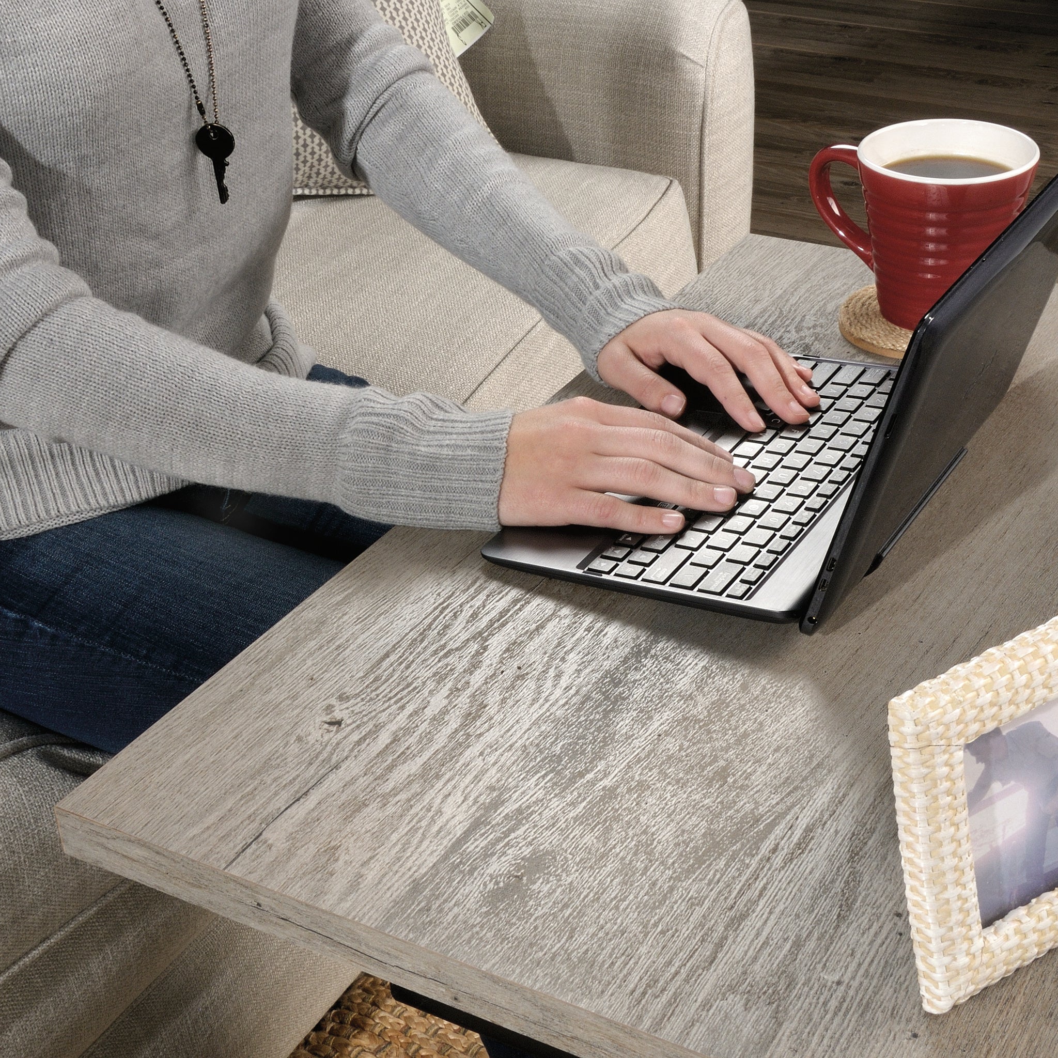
* **est. distance the ribbed sweater cuff at [422, 460] to the laptop keyboard at [774, 499] (centimeters):** 19.9
* **the ribbed sweater cuff at [422, 460] observed depth (centimeters):** 103.8
* **further back: the spot at pixel [208, 760] or the black key pendant:** black key pendant
